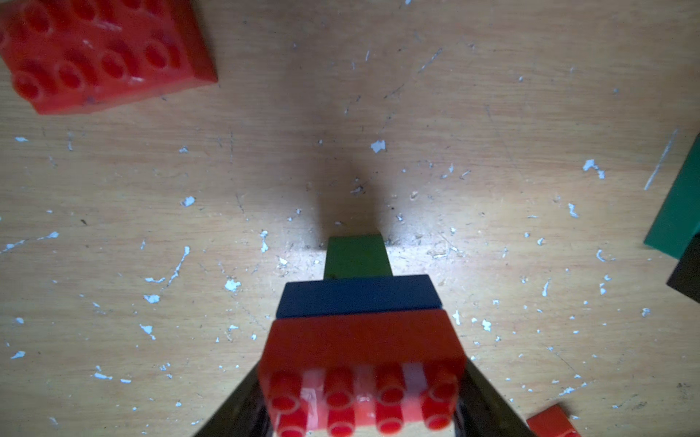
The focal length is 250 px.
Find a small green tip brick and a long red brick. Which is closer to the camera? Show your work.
Small green tip brick: at (356, 255), depth: about 12.2 cm
Long red brick: at (364, 341), depth: about 7.3 cm
Comparison: 7.3 < 12.2
Closer: long red brick
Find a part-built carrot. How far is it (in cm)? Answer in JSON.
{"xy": [360, 302], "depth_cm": 8.5}
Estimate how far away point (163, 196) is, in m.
0.124
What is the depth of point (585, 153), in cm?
12.9
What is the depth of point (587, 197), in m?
0.140
